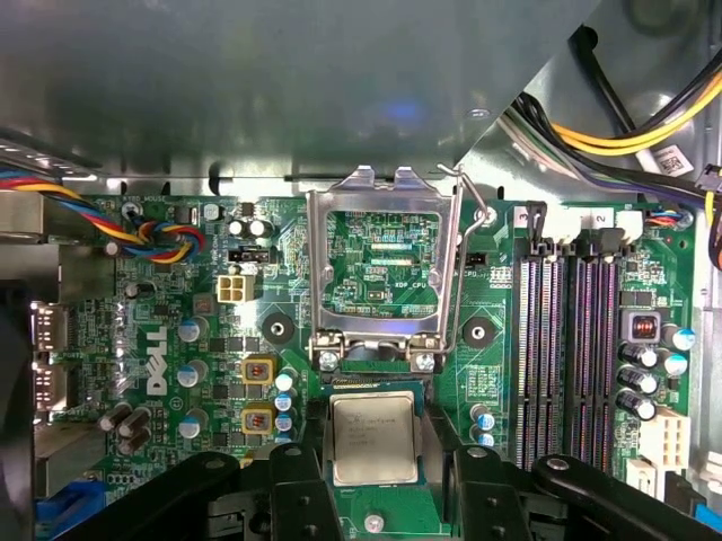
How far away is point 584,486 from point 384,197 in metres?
0.094

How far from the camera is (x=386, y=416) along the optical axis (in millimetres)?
162

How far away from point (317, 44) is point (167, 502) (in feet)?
0.286

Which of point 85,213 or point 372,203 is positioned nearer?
point 85,213

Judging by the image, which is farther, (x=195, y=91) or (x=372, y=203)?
(x=372, y=203)

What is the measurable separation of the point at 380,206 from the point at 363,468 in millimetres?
94

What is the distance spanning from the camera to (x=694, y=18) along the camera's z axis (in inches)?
6.79

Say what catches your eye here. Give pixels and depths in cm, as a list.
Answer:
- green motherboard (168,339): 17.0 cm
- cpu (373,438): 16.2 cm

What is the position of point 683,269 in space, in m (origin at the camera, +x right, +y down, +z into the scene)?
(0.122, -0.003, 0.166)

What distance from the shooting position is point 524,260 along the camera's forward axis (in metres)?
0.162

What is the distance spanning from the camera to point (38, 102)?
3.79 inches

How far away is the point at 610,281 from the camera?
0.160 m

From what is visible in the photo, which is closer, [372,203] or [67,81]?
[67,81]

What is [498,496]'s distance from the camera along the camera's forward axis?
89 mm

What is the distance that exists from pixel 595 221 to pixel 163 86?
0.143 metres

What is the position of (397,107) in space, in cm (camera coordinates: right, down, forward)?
(0.8, -3.7, 9.6)

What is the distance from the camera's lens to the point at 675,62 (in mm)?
173

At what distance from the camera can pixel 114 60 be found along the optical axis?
0.075m
